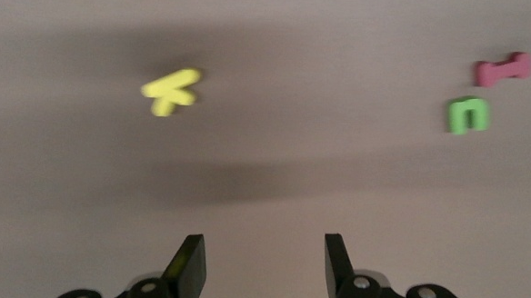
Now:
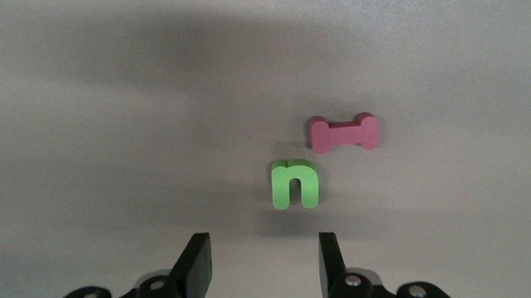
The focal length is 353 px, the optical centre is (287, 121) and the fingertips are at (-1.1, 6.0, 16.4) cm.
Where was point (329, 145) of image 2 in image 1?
[493, 81]
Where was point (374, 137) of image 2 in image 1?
[527, 69]
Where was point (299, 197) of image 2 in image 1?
[472, 122]
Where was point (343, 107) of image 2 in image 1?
[499, 50]
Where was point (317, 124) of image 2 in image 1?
[482, 66]
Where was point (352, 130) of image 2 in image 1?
[508, 66]
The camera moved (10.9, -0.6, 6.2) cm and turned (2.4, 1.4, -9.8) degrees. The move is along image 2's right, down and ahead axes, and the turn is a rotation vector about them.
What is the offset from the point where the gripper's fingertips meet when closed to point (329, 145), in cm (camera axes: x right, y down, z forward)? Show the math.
Match in image 1: (493, 81)
Lens distortion: small
Without the rotation = (493, 81) rotated by (-2.4, -1.4, 9.8) degrees = (484, 131)
Shift in x = 484 - 329 = 155 px
Pixels from centre = 484 - 287 = 197 px
Depth = (focal length * move right - pixels from centre * move ahead) / shift = (353 * 10.9 - 197 * 6.2) / 155 = (3847.7 - 1221.4) / 155 = 2626.3 / 155 = 16.9 cm
Right of the camera = (x - centre x) * depth / focal length = (329 - 287) * 16.9 / 353 = 2.0 cm
Down from the camera = (y - centre y) * depth / focal length = (145 - 121) * 16.9 / 353 = 1.1 cm
From the fingertips = (right, down, depth) - fingertips = (2.0, 1.1, 16.9) - (-1.1, 6.0, 16.4) = (3.1, -4.9, 0.5) cm
Between the fingers? no
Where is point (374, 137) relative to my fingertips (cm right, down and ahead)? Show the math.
Match in image 1: (527, 69)
Lens distortion: small
Without the rotation = (527, 69) rotated by (-2.4, -1.4, 9.8) degrees = (518, 125)
Shift in x = 518 - 374 = 144 px
Pixels from centre = 518 - 287 = 231 px
Depth = (focal length * move right - pixels from centre * move ahead) / shift = (353 * 10.9 - 231 * 6.2) / 144 = (3847.7 - 1432.2) / 144 = 2415.5 / 144 = 16.8 cm
Right of the camera = (x - centre x) * depth / focal length = (374 - 287) * 16.8 / 353 = 4.1 cm
Down from the camera = (y - centre y) * depth / focal length = (137 - 121) * 16.8 / 353 = 0.8 cm
From the fingertips = (right, down, depth) - fingertips = (4.1, 0.8, 16.8) - (-1.1, 6.0, 16.4) = (5.2, -5.2, 0.4) cm
Between the fingers? no
